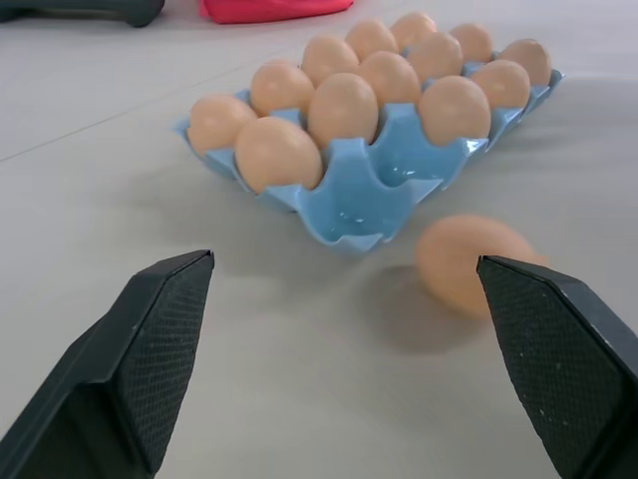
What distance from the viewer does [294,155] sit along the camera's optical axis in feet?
0.59

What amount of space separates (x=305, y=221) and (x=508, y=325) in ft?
0.33

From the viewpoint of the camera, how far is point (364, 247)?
15.4cm

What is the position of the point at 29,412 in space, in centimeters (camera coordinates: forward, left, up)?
(5.3, 4.0, -2.3)

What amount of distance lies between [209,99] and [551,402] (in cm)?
19.6

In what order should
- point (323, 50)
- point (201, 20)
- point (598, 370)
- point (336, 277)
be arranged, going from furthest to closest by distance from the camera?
point (201, 20)
point (323, 50)
point (336, 277)
point (598, 370)

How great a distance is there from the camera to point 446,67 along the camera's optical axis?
0.25m

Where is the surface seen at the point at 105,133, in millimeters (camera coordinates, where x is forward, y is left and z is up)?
(276, 151, 77)

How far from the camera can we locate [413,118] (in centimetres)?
20.8

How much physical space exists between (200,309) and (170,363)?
0.02m

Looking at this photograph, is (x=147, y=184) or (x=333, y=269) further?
(x=147, y=184)

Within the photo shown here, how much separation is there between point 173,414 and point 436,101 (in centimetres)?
19.9

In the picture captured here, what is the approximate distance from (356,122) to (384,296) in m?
0.09

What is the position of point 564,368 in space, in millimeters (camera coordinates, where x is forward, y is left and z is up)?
(68, -43, -22)

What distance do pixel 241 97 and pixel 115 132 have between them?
0.358 ft

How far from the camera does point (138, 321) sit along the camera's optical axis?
0.06m

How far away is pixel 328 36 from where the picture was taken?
0.839 feet

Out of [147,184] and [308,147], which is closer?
[308,147]

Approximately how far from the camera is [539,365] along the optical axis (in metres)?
0.07

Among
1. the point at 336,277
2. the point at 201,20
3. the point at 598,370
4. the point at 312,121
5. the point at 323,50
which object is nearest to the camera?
the point at 598,370

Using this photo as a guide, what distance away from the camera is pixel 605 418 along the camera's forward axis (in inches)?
2.33

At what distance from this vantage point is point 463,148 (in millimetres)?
193

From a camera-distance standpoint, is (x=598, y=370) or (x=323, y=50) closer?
(x=598, y=370)
